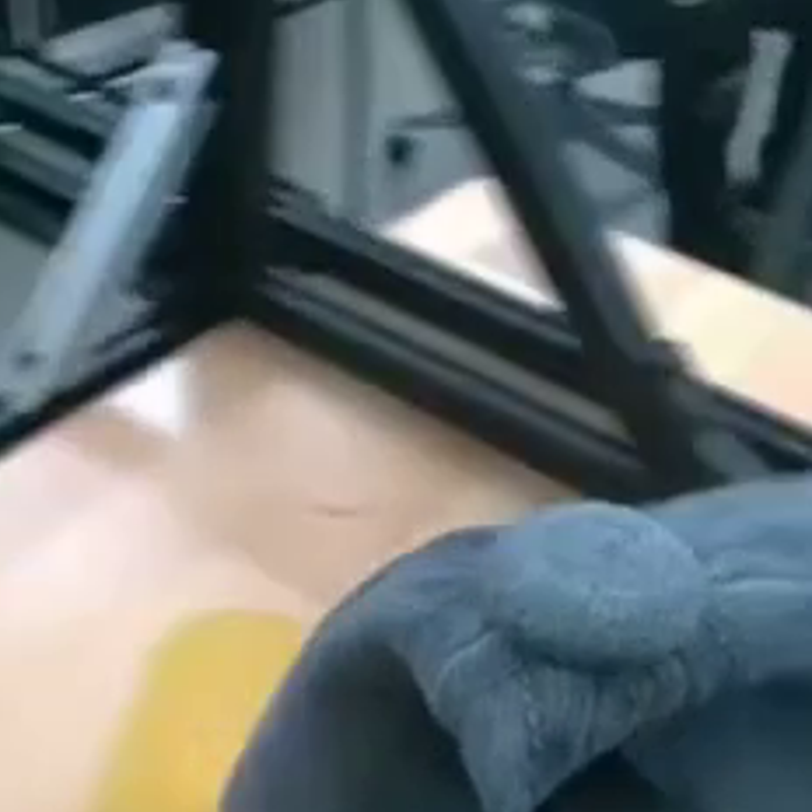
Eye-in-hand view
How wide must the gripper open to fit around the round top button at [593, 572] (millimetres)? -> Approximately 18 millimetres
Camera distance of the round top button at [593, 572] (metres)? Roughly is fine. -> Approximately 0.09 metres
